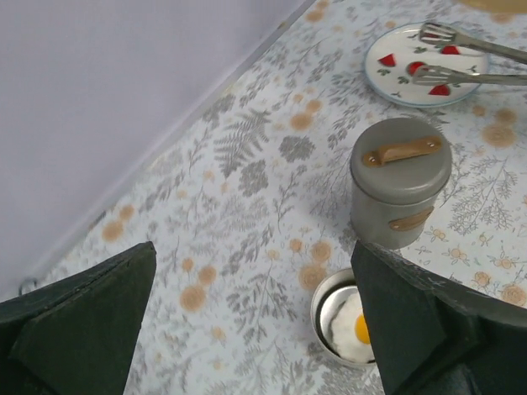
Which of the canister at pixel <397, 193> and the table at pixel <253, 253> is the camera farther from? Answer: That would be the table.
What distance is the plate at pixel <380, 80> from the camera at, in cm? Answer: Its depth is about 64.4 centimetres.
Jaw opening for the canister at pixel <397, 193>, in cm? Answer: Just about 9.9 centimetres.
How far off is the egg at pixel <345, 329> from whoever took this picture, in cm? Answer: That's 42.8 centimetres.
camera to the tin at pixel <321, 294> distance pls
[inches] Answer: Maybe 18.1 inches.
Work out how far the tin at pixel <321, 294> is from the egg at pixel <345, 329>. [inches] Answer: About 2.0 inches.
